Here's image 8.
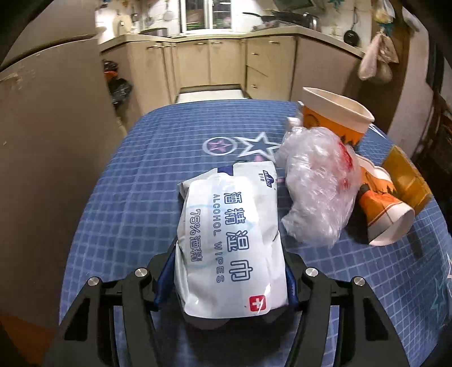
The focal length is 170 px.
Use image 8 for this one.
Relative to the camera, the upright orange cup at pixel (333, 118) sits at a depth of 12.5 cm.
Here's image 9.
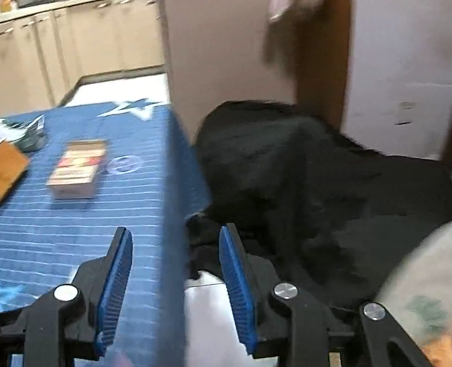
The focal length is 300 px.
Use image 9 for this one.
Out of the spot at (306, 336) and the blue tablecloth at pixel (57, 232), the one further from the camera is the blue tablecloth at pixel (57, 232).
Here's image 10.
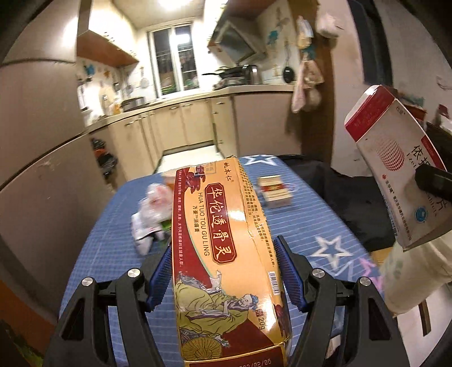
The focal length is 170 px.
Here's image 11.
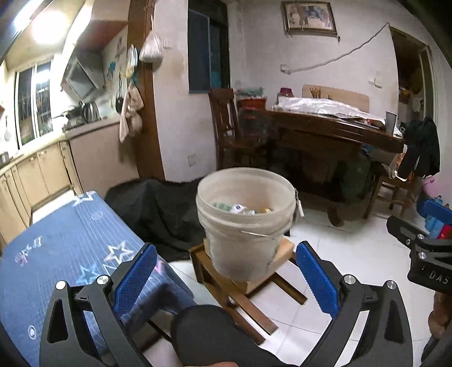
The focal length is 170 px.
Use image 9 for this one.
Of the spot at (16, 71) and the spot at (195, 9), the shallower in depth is the spot at (195, 9).
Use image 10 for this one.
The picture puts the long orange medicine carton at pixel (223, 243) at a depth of 10.2 cm.
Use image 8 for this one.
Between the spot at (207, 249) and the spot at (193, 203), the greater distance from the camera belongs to the spot at (193, 203).
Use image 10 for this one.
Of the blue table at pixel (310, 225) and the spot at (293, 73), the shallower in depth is the blue table at pixel (310, 225).
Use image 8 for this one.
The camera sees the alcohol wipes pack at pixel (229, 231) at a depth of 8.7 cm.
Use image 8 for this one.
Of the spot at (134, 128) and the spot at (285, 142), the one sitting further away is the spot at (134, 128).
